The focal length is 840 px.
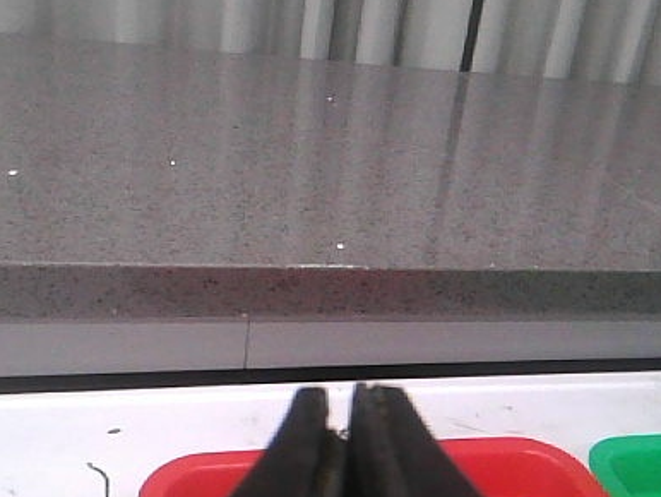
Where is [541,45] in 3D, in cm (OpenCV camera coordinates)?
(31.8, -30.5, 125.9)

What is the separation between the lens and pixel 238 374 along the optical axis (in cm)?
61.1

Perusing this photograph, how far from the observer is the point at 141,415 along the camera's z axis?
1.825 feet

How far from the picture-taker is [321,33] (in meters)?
1.172

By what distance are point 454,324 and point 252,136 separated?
31.3cm

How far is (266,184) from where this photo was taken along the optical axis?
0.707 metres

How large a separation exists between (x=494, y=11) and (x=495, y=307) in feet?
2.336

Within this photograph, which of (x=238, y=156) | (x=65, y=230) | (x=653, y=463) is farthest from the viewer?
(x=238, y=156)

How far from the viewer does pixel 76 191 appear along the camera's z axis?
643mm

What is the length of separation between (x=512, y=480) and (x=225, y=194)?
31.6cm

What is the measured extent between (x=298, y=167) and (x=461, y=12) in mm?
553

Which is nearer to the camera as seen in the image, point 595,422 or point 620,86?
point 595,422

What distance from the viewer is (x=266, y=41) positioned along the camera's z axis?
118.6 cm

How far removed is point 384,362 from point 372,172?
20.7cm

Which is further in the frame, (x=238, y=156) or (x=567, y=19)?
(x=567, y=19)

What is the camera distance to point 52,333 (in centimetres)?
56.1

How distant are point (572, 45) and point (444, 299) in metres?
0.791

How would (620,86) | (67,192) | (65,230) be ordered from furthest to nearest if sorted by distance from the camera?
(620,86) → (67,192) → (65,230)

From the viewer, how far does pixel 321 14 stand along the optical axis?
1.158 metres

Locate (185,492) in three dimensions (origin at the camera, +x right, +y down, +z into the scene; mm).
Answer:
(-79, 133, 460)

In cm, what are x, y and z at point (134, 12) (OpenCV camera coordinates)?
(-25.4, -30.5, 110.3)

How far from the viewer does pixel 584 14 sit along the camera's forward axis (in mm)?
1255

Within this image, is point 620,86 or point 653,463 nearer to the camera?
point 653,463
